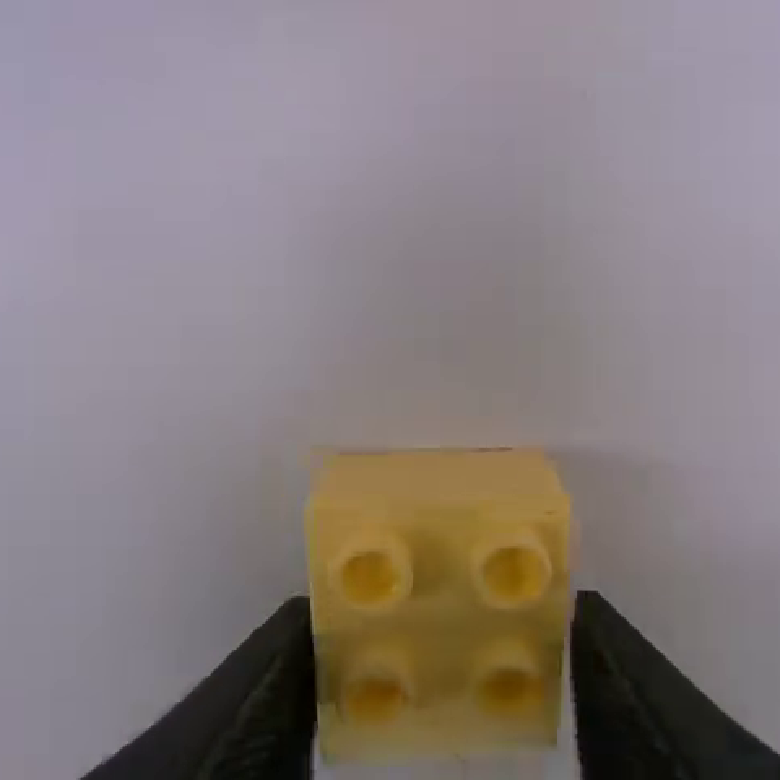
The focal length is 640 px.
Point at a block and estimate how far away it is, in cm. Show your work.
Pixel: (437, 564)
Opposite edges: (312, 608), (569, 597)
Size in pixels = √((569 − 312)² + (608 − 597)²) = 257 px
True size ≈ 3.1 cm
Distance from the camera = focal length × true size ÷ size in pixels = 640 × 3.1 ÷ 257 = 7.7 cm
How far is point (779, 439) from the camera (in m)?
0.096
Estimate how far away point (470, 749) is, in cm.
8.4
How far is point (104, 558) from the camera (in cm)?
9.6
